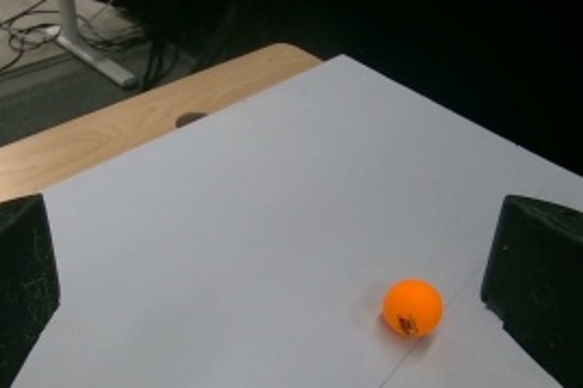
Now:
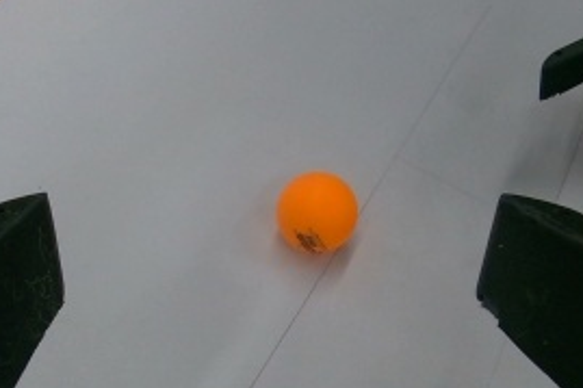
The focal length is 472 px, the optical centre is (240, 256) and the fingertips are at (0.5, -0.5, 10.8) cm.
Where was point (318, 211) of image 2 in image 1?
[416, 304]
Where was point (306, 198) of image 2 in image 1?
[408, 294]
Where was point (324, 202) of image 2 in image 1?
[421, 299]
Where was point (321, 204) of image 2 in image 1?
[419, 300]
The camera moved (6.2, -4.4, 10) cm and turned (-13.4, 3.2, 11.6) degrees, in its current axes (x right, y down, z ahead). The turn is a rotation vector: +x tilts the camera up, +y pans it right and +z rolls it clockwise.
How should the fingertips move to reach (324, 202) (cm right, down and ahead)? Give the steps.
Same point in image 1: (421, 299)
Lens distortion: small
With the camera's turn undone = (421, 299) rotated by (13.4, -3.2, -11.6) degrees = (388, 154)
Shift in x = 388 - 324 = 64 px
Pixels from centre = 388 - 240 = 148 px
Depth = (focal length · move right - pixels from centre · move ahead) / shift = (472 · 6.2 - 148 · 10) / 64 = (2926.4 - 1480) / 64 = 1446.4 / 64 = 22.6 cm
Right of the camera = (x - centre x) · depth / focal length = (324 - 240) · 22.6 / 472 = 4.0 cm
Down from the camera = (y - centre y) · depth / focal length = (202 - 256) · 22.6 / 472 = -2.6 cm
Offset = (right, down, depth) - fingertips = (4.0, -2.6, 22.6) - (0.5, -0.5, 10.8) = (3.5, -2.1, 11.8) cm
Is that point where the fingertips would close? no
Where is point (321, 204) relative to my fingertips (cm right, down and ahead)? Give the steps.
Same point in image 1: (419, 300)
Lens distortion: small
With the camera's turn undone = (419, 300) rotated by (13.4, -3.2, -11.6) degrees = (386, 156)
Shift in x = 386 - 321 = 65 px
Pixels from centre = 386 - 240 = 146 px
Depth = (focal length · move right - pixels from centre · move ahead) / shift = (472 · 6.2 - 146 · 10) / 65 = (2926.4 - 1460) / 65 = 1466.4 / 65 = 22.6 cm
Right of the camera = (x - centre x) · depth / focal length = (321 - 240) · 22.6 / 472 = 3.9 cm
Down from the camera = (y - centre y) · depth / focal length = (204 - 256) · 22.6 / 472 = -2.5 cm
Offset = (right, down, depth) - fingertips = (3.9, -2.5, 22.6) - (0.5, -0.5, 10.8) = (3.4, -2.0, 11.8) cm
Is that point where the fingertips would close? no
